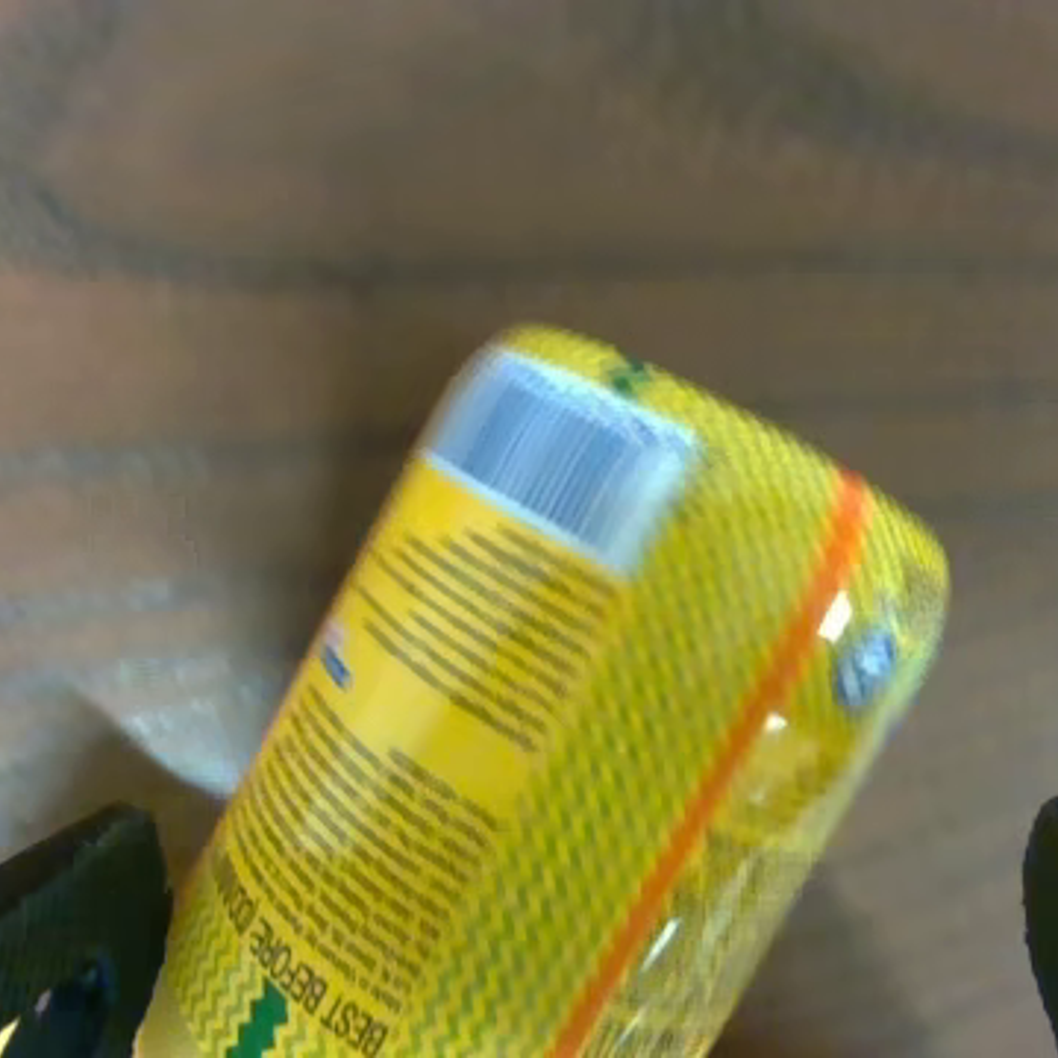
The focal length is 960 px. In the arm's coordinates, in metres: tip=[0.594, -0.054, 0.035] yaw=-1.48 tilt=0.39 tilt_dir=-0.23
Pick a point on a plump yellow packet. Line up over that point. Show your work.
Plump yellow packet: at (592, 677)
Spot straight below the gripper: (580, 875)
Error right in the picture ≈ -0.002 m
Error up in the picture ≈ 0.023 m
Picture right, in the arm's axes = (cos(yaw), sin(yaw)) = (cos(-1.48), sin(-1.48)) = (0.091, -0.996)
Picture up, in the arm's axes = (-sin(yaw), cos(yaw)) = (0.996, 0.091)
Move = error right · picture right + error up · picture up = -0.002 · (0.091, -0.996) + 0.023 · (0.996, 0.091) = (0.023, 0.004) m
Goal = tip + move = (0.594, -0.054) + (0.023, 0.004) = (0.617, -0.050) m
Length of the move = √(0.023² + 0.004²) = 0.023 m
Already lined up (within 0.02 m)? 0.023 ≥ 0.02, so no
